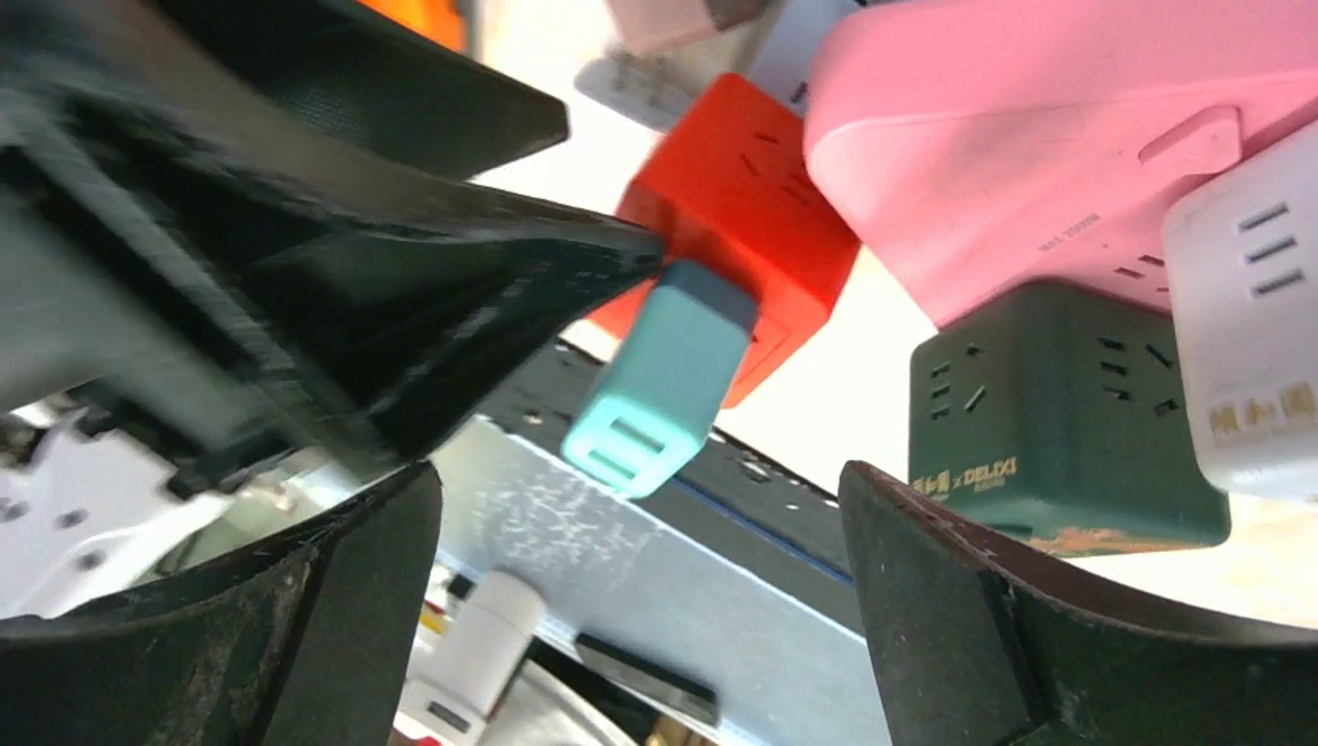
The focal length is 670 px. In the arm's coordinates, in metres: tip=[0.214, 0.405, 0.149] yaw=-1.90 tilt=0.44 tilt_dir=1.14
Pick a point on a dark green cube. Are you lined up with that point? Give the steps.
Dark green cube: at (1049, 428)
Going straight down, the gripper lands at: (648, 458)
Offset right in the picture ≈ 0.080 m
Offset up in the picture ≈ 0.006 m
Picture right, in the arm's axes = (cos(yaw), sin(yaw)) = (cos(-1.90), sin(-1.90)) = (-0.323, -0.946)
Picture up, in the arm's axes = (-sin(yaw), cos(yaw)) = (0.946, -0.323)
Move = offset right × picture right + offset up × picture up = 0.080 × (-0.323, -0.946) + 0.006 × (0.946, -0.323) = (-0.020, -0.078) m
Goal = tip + move = (0.214, 0.405) + (-0.020, -0.078) = (0.194, 0.327) m
Length of the move = √((-0.020)² + (-0.078)²) = 0.081 m
Lined up (within 0.02 m)? 0.081 ≥ 0.02, so no
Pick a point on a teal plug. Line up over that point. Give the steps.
Teal plug: at (638, 434)
Going straight down, the gripper lands at: (648, 458)
Offset right in the picture ≈ -0.002 m
Offset up in the picture ≈ 0.008 m
Picture right, in the arm's axes = (cos(yaw), sin(yaw)) = (cos(-1.90), sin(-1.90)) = (-0.323, -0.946)
Picture up, in the arm's axes = (-sin(yaw), cos(yaw)) = (0.946, -0.323)
Move = offset right × picture right + offset up × picture up = -0.002 × (-0.323, -0.946) + 0.008 × (0.946, -0.323) = (0.008, -0.001) m
Goal = tip + move = (0.214, 0.405) + (0.008, -0.001) = (0.222, 0.404) m
Length of the move = √(0.008² + (-0.001)²) = 0.008 m
Lined up to begin with (within 0.02 m)? 0.008 < 0.02, so yes
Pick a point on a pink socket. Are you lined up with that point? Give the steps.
Pink socket: at (1018, 120)
Going straight down, the gripper lands at: (648, 458)
Offset right in the picture ≈ 0.049 m
Offset up in the picture ≈ 0.066 m
Picture right, in the arm's axes = (cos(yaw), sin(yaw)) = (cos(-1.90), sin(-1.90)) = (-0.323, -0.946)
Picture up, in the arm's axes = (-sin(yaw), cos(yaw)) = (0.946, -0.323)
Move = offset right × picture right + offset up × picture up = 0.049 × (-0.323, -0.946) + 0.066 × (0.946, -0.323) = (0.047, -0.068) m
Goal = tip + move = (0.214, 0.405) + (0.047, -0.068) = (0.261, 0.337) m
Length of the move = √(0.047² + (-0.068)²) = 0.083 m
Lined up (within 0.02 m)? 0.083 ≥ 0.02, so no
